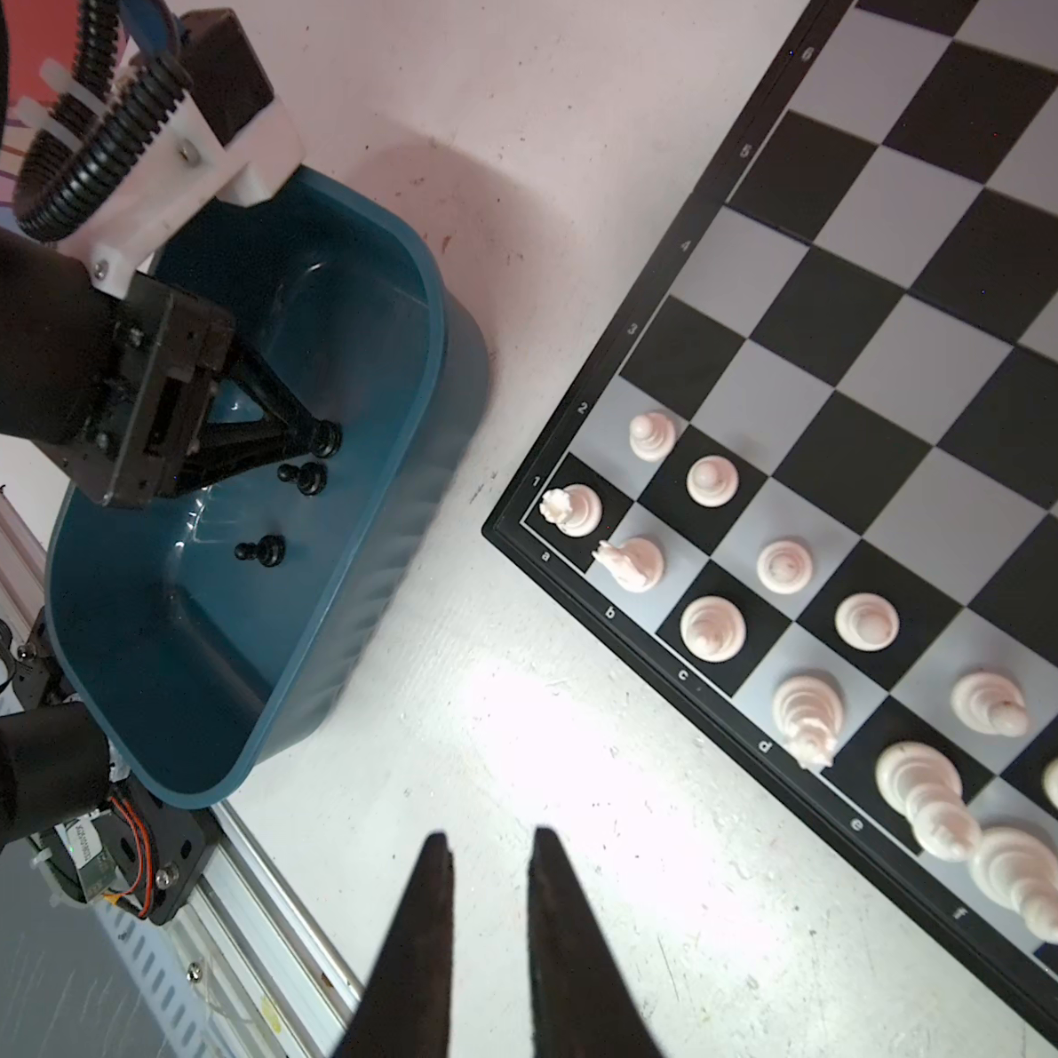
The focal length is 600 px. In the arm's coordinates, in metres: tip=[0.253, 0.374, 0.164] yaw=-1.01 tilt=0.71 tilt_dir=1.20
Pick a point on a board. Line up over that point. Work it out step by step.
Board: at (997, 305)
Spot straight below the gripper: (659, 694)
Gap right in the picture ≈ 0.103 m
Gap up in the picture ≈ 0.115 m
Picture right, in the arm's axes = (cos(yaw), sin(yaw)) = (cos(-1.01), sin(-1.01)) = (0.532, -0.847)
Picture up, in the arm's axes = (-sin(yaw), cos(yaw)) = (0.847, 0.532)
Move = gap right × picture right + gap up × picture up = 0.103 × (0.532, -0.847) + 0.115 × (0.847, 0.532) = (0.152, -0.026) m
Goal = tip + move = (0.253, 0.374) + (0.152, -0.026) = (0.405, 0.348) m
Distance to move = √(0.152² + (-0.026)²) = 0.154 m
Lined up already (within 0.02 m)? 0.154 ≥ 0.02, so no
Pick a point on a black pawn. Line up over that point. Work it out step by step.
Black pawn: at (268, 549)
Spot straight below the gripper: (659, 694)
Gap right in the picture ≈ -0.192 m
Gap up in the picture ≈ 0.057 m
Picture right, in the arm's axes = (cos(yaw), sin(yaw)) = (cos(-1.01), sin(-1.01)) = (0.532, -0.847)
Picture up, in the arm's axes = (-sin(yaw), cos(yaw)) = (0.847, 0.532)
Move = gap right × picture right + gap up × picture up = -0.192 × (0.532, -0.847) + 0.057 × (0.847, 0.532) = (-0.054, 0.193) m
Goal = tip + move = (0.253, 0.374) + (-0.054, 0.193) = (0.199, 0.567) m
Distance to move = √((-0.054)² + 0.193²) = 0.200 m
Lined up already (within 0.02 m)? 0.200 ≥ 0.02, so no
